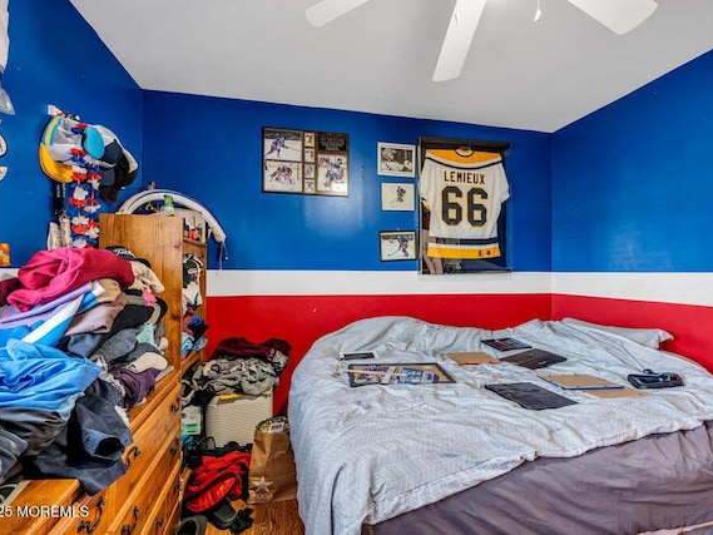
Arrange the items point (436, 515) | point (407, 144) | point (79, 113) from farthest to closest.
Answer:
point (407, 144), point (79, 113), point (436, 515)

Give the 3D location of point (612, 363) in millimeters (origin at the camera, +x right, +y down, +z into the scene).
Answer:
(1485, 559, 2120)

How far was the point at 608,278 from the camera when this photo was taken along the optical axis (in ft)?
8.76

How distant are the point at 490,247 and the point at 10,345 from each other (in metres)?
2.95

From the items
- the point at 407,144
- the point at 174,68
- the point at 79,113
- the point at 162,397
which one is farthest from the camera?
the point at 407,144

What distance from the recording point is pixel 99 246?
69.3 inches

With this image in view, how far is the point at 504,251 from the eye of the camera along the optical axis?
123 inches

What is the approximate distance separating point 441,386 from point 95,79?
232 cm

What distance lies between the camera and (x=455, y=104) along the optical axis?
8.88ft

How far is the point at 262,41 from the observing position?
1987 millimetres

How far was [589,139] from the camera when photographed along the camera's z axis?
284 cm

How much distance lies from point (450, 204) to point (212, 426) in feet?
7.58

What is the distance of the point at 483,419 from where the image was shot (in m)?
1.41

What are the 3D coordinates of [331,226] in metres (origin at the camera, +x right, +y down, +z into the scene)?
(-0.19, -0.31, 2.83)

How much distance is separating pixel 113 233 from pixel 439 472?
5.58 feet

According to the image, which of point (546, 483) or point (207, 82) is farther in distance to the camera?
point (207, 82)

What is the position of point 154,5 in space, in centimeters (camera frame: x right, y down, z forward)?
(-93, -121, 174)

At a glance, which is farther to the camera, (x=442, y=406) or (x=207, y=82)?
(x=207, y=82)

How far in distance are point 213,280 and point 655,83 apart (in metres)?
3.18

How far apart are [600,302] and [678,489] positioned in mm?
1688

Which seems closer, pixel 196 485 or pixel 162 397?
pixel 162 397

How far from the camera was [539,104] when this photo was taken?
8.84 feet

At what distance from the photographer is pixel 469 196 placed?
3.04 m
